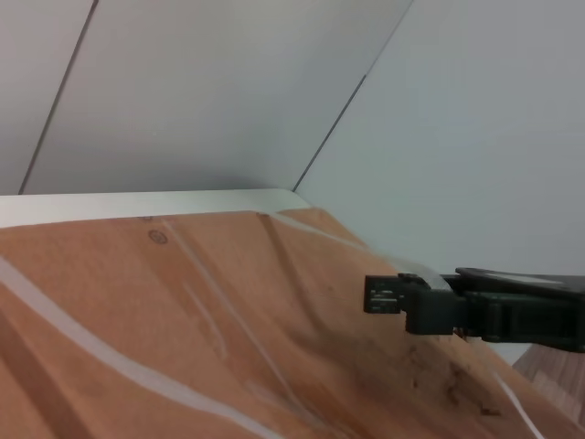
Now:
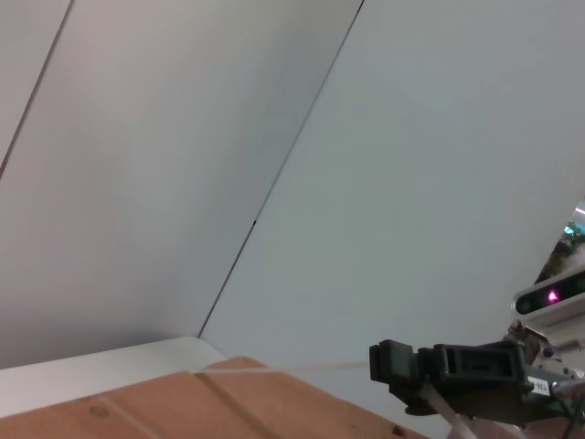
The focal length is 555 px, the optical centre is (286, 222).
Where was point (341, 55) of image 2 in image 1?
out of view
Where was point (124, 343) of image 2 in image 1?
[220, 187]
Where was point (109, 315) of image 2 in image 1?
[207, 155]
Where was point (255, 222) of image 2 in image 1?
[365, 77]
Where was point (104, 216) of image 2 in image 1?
[210, 44]
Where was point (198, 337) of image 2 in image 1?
[293, 190]
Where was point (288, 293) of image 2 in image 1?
[394, 155]
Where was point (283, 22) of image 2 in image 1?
out of view
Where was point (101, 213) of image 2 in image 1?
[208, 40]
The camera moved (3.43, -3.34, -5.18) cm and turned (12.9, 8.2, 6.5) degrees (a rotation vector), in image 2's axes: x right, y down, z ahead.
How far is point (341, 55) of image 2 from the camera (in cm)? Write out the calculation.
In image 1: out of view, so can't triangulate
Depth: about 83.9 cm
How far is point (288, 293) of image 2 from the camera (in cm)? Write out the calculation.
In image 1: (394, 155)
Lens distortion: small
With the camera's turn undone = (394, 155) rotated by (-12.9, -8.2, -6.5) degrees = (312, 273)
Shift in x = 312 - 288 = 24 px
Pixels from centre = 312 - 286 = 26 px
Depth = (focal length * move right - pixels from centre * move ahead) / shift = (555 * 3.43 - 26 * (-5.18)) / 24 = (1903.65 - (-134.68)) / 24 = 2038.33 / 24 = 84.9 cm
